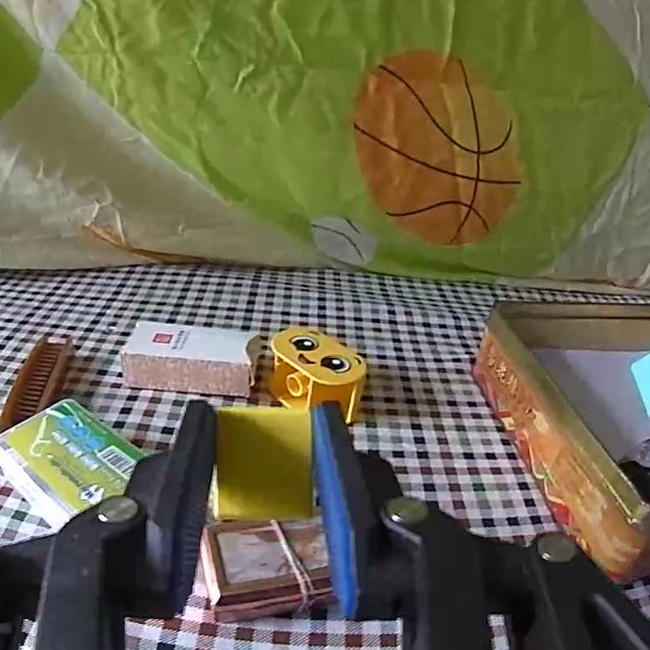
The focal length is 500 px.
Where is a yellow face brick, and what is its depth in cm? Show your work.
Pixel: (318, 374)
Opposite edges: (272, 360), (365, 383)
Apparent size = sqrt((365 - 272)**2 + (383 - 360)**2) = 96 px
Real size ~ 5.6 cm
Distance = focal length * real size / apparent size = 500 * 5.6 / 96 = 29.2 cm
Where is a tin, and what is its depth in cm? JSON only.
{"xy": [537, 435], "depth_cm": 23.3}
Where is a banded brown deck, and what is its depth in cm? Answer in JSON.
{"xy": [269, 565], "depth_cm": 17.1}
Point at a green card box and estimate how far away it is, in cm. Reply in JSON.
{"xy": [66, 459], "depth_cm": 20.3}
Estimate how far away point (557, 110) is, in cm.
35.4
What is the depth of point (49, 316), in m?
0.365
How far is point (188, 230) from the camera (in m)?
0.431
